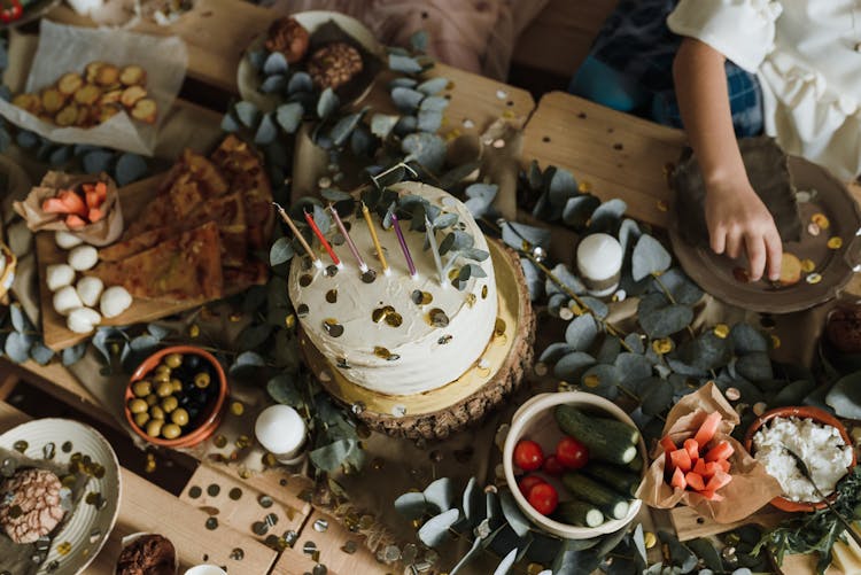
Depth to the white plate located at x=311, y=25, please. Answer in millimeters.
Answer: Approximately 1355 millimeters
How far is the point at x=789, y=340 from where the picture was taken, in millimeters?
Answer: Approximately 1142 millimeters
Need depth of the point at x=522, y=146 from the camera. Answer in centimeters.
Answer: Approximately 125.5 centimeters
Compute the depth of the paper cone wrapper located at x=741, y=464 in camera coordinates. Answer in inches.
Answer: Approximately 38.7 inches
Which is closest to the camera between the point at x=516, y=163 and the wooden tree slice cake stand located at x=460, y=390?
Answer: The wooden tree slice cake stand located at x=460, y=390
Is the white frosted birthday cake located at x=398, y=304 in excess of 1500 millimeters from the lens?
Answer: No
